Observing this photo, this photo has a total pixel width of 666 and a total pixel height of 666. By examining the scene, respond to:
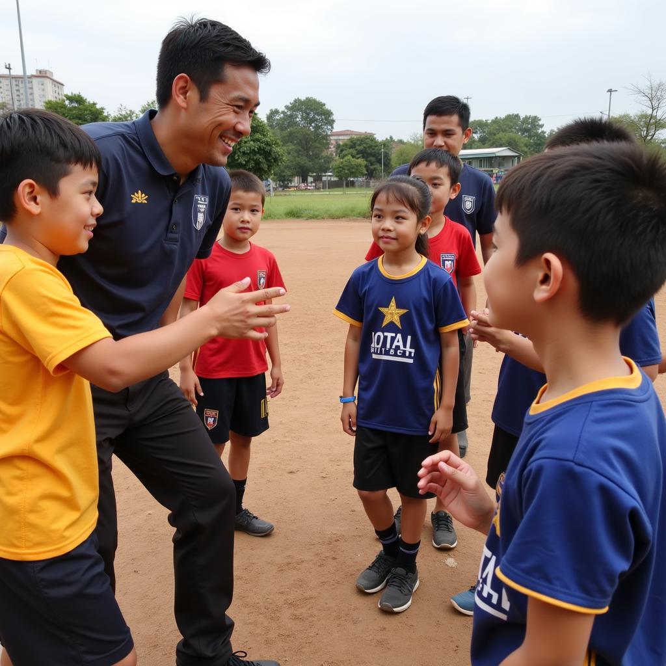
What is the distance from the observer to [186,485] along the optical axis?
2.55m

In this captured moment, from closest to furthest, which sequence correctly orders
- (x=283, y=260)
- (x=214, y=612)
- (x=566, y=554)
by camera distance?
(x=566, y=554) < (x=214, y=612) < (x=283, y=260)

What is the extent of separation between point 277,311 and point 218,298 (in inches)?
9.4

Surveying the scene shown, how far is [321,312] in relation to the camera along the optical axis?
9445 mm

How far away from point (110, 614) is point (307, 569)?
1.64m

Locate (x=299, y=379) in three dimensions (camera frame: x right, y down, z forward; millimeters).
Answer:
(-365, 506, 6477)

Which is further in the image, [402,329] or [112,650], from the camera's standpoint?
[402,329]

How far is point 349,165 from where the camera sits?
78375 mm

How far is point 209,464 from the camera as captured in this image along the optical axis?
8.51ft

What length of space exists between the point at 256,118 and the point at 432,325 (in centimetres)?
3716

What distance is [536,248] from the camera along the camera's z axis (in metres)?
1.23

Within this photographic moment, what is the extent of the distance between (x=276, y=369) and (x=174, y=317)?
36.1 inches

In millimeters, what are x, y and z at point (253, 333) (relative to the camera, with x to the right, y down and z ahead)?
(-275, 1, 2072)

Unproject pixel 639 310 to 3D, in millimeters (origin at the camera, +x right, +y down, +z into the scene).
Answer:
(636, -47, 1237)

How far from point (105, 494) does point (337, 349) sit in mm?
5229

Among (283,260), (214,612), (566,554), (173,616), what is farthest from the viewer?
(283,260)

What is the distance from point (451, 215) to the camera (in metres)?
4.28

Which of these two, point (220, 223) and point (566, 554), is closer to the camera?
point (566, 554)

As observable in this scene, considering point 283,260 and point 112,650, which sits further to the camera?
point 283,260

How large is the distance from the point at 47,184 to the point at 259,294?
28.9 inches

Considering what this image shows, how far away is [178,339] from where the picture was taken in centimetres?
190

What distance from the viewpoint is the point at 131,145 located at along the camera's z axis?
2582 millimetres

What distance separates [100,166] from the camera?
2305 millimetres
